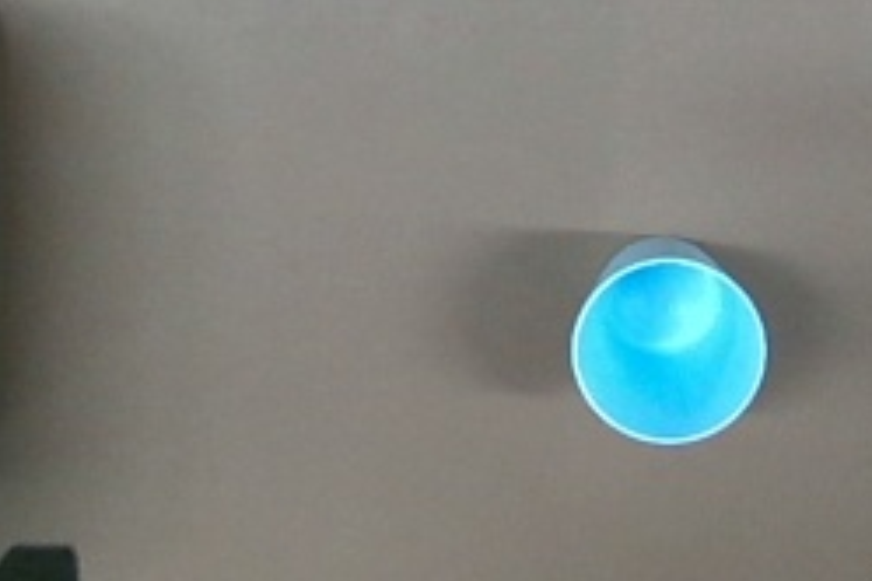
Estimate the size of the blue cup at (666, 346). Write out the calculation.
Actual size: about 8.1 cm
Endpoints: (599, 413), (733, 280)
Apparent size = sqrt((733 - 599)^2 + (413 - 280)^2) = 189 px
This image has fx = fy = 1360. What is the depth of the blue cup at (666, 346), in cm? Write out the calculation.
Distance = focal length * actual size / apparent size = 1360 * 8.1 / 189 = 58.3 cm
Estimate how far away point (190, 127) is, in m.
0.611
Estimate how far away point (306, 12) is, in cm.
60.4
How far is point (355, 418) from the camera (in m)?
0.632
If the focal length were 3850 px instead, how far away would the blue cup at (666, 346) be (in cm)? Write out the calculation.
Distance = focal length * actual size / apparent size = 3850 * 8.1 / 189 = 165.0 cm
